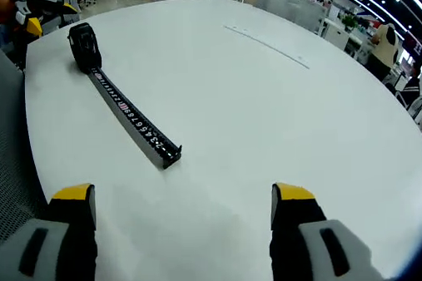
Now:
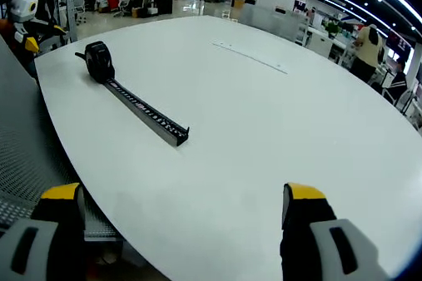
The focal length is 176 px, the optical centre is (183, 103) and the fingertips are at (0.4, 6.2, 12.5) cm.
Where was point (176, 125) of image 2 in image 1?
[165, 139]
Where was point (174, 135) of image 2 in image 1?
[161, 154]
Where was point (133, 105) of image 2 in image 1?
[116, 104]
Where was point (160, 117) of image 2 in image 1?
[146, 125]
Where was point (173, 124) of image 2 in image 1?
[162, 137]
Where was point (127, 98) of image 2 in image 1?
[110, 94]
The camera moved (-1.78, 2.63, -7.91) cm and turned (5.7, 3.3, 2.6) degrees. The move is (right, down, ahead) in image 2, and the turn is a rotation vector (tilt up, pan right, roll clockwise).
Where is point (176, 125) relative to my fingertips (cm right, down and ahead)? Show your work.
Match in image 1: (165, 139)
Lens distortion: small
With the camera's turn undone = (165, 139) rotated by (-5.7, -3.3, -2.6) degrees = (156, 159)
Disparity in y = 159 − 125 = 34 px
Pixels from centre = 159 − 103 = 56 px
Depth = (focal length × move down − pixels from centre × move ahead) ÷ disparity = (176 × 2.63 − 56 × (-7.91)) ÷ 34 = (462.88 − (-442.96)) ÷ 34 = 905.84 ÷ 34 = 26.6 cm
Right of the camera ≈ -1.2 cm
Down from the camera ≈ 3.4 cm
From the fingertips = (right, down, depth) − fingertips = (-1.2, 3.4, 26.6) − (0.4, 6.2, 12.5) = (-1.6, -2.8, 14.1) cm
Between the fingers? no
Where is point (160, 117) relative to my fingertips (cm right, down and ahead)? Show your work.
Match in image 1: (146, 125)
Lens distortion: small
With the camera's turn undone = (146, 125) rotated by (-5.7, -3.3, -2.6) degrees = (136, 145)
Disparity in y = 145 − 117 = 28 px
Pixels from centre = 145 − 103 = 42 px
Depth = (focal length × move down − pixels from centre × move ahead) ÷ disparity = (176 × 2.63 − 42 × (-7.91)) ÷ 28 = (462.88 − (-332.22)) ÷ 28 = 795.1 ÷ 28 = 28.4 cm
Right of the camera ≈ -3.9 cm
Down from the camera ≈ 2.3 cm
From the fingertips = (right, down, depth) − fingertips = (-3.9, 2.3, 28.4) − (0.4, 6.2, 12.5) = (-4.3, -3.9, 15.9) cm
Between the fingers? no
